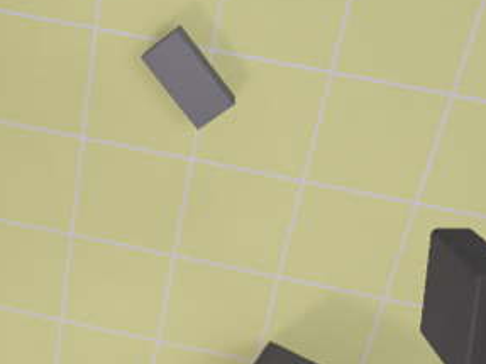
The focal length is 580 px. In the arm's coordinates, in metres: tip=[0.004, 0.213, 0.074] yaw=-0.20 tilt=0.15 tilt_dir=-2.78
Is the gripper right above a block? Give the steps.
Block: pixel (188, 78)
Where the gripper would land: (212, 116)
Gap right in the picture ≈ -0.009 m
Gap up in the picture ≈ 0.015 m
Picture right, in the arm's axes = (cos(yaw), sin(yaw)) = (cos(-0.20), sin(-0.20)) = (0.980, -0.199)
Picture up, in the arm's axes = (-sin(yaw), cos(yaw)) = (0.199, 0.980)
Move = gap right × picture right + gap up × picture up = -0.009 × (0.980, -0.199) + 0.015 × (0.199, 0.980) = (-0.006, 0.016) m
Goal = tip + move = (0.004, 0.213) + (-0.006, 0.016) = (-0.002, 0.229) m
Length of the move = √((-0.006)² + 0.016²) = 0.017 m
Lined up (within 0.02 m)? 0.017 < 0.02, so yes
